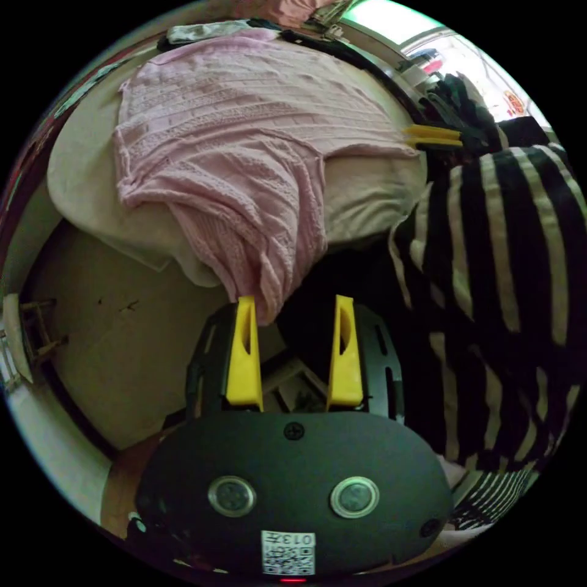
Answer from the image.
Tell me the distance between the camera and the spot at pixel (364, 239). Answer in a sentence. It's about 0.274 meters away.
